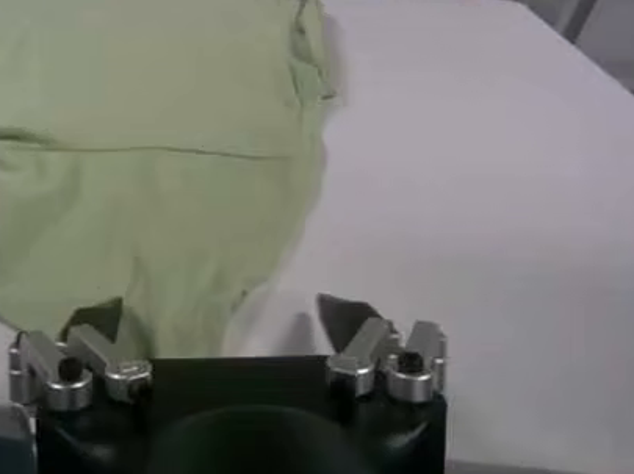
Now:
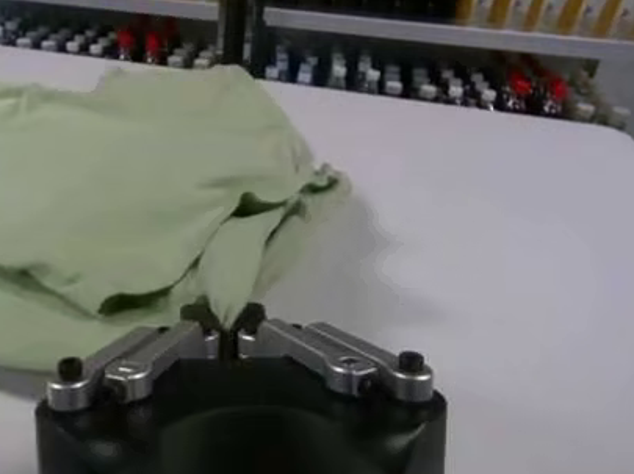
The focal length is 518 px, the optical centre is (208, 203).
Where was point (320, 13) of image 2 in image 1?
out of view
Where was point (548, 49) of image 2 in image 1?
out of view
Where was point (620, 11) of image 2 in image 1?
out of view
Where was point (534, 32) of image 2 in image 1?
out of view
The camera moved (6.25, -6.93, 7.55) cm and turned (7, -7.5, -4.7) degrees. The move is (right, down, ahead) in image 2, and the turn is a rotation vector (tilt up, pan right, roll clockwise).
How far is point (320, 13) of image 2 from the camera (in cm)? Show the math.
Match in image 1: out of view, so can't triangulate
Depth ≈ 119.8 cm
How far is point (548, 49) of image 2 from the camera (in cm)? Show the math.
Match in image 1: out of view, so can't triangulate
Depth ≈ 114.6 cm
